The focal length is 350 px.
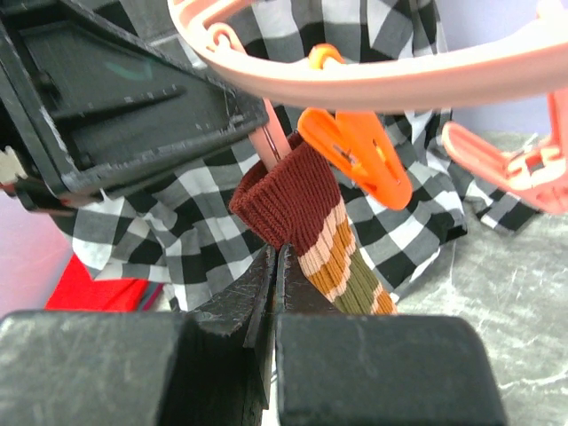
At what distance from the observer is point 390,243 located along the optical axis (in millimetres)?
459

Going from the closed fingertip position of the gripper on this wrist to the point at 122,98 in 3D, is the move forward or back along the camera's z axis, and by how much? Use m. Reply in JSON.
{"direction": "back", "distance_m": 0.021}

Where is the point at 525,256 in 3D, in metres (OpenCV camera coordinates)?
(0.267, 0.052, 0.392)

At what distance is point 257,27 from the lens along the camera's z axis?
0.344m

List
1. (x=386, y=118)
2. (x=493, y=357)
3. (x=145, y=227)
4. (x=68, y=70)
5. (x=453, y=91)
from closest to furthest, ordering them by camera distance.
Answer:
(x=453, y=91) < (x=68, y=70) < (x=493, y=357) < (x=145, y=227) < (x=386, y=118)

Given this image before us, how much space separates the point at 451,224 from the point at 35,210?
1.293ft

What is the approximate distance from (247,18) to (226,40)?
0.223m

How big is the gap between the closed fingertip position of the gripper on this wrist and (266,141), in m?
0.050

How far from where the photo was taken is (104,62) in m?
0.128

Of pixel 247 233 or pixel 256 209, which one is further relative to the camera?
pixel 247 233

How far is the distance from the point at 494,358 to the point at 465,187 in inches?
8.42

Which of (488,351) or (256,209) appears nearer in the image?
(256,209)

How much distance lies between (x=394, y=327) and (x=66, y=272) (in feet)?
2.417

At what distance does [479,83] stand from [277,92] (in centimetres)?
5.9

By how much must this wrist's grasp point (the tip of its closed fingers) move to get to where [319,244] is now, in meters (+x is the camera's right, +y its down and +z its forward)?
(0.019, -0.003, 0.016)

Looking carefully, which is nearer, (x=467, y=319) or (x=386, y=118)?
(x=467, y=319)

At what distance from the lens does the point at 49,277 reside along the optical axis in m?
0.643

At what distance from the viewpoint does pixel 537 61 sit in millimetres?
68

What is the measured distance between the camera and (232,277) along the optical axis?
20.26 inches

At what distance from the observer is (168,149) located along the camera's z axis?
0.432ft

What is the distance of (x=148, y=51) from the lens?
5.19 inches

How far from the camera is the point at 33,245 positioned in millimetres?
612

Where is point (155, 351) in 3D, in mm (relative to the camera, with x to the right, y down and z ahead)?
(-12, 13, 32)

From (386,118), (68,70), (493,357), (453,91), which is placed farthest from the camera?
(386,118)

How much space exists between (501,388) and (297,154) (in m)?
0.336

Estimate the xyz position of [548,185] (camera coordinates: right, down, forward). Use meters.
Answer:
(0.079, -0.008, 0.105)

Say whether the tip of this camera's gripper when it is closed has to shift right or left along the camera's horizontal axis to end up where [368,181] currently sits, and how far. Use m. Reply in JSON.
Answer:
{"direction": "right", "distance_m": 0.037}
